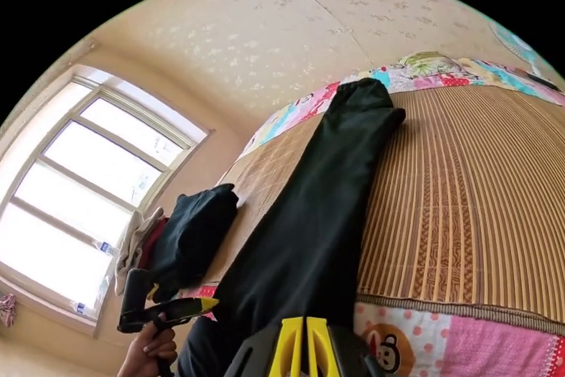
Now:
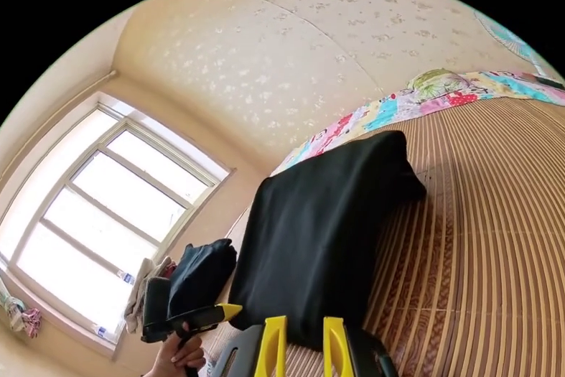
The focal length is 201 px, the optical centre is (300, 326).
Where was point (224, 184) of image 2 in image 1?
[201, 145]
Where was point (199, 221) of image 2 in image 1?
[176, 183]
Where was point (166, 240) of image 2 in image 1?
[142, 205]
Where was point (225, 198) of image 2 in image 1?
[203, 159]
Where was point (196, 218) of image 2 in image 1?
[173, 180]
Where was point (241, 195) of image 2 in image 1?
[219, 156]
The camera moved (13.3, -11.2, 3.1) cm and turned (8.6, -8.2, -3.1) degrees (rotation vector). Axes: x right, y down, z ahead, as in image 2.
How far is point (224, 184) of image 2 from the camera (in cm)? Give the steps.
Same point in image 1: (201, 145)
Lens distortion: too large to triangulate
Estimated depth ~ 162.6 cm
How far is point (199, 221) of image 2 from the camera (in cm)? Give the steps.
Same point in image 1: (176, 183)
Lens distortion: too large to triangulate
Estimated depth ~ 157.1 cm
